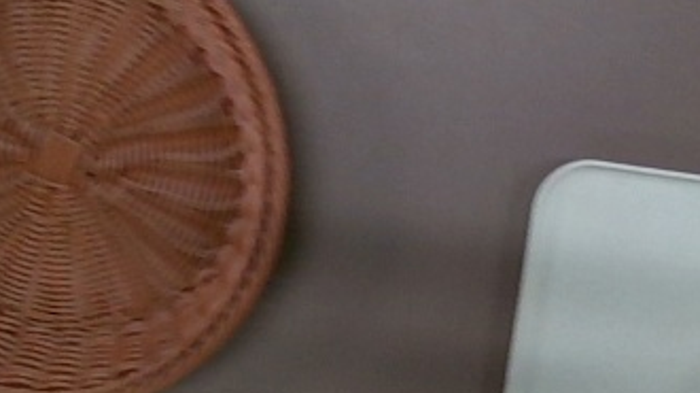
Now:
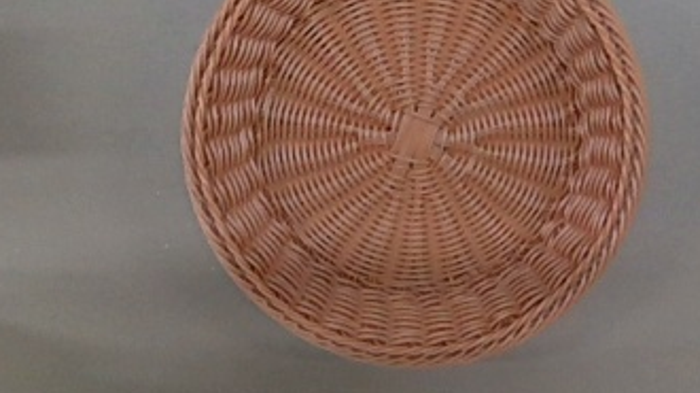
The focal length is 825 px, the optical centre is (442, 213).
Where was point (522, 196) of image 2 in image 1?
[176, 238]
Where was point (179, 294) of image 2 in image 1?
out of view
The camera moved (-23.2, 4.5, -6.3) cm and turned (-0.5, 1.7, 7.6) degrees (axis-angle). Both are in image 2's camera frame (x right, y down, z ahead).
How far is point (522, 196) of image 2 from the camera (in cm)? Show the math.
In image 1: (176, 238)
Lens distortion: small
With the camera's turn undone = (176, 238) rotated by (0.5, -1.7, -7.6) degrees = (154, 268)
Disparity in x = 154 − 522 = -368 px
Pixels from centre = 154 − 442 = -288 px
Depth = (focal length × move right − pixels from centre × move ahead) / disparity = (825 × (-23.2) − (-288) × (-6.3)) / (-368) = (-19140 − 1814.4) / (-368) = -20954.4 / (-368) = 56.9 cm
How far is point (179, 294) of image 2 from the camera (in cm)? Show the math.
In image 1: out of view, so can't triangulate
Estimated depth ≈ 58.5 cm
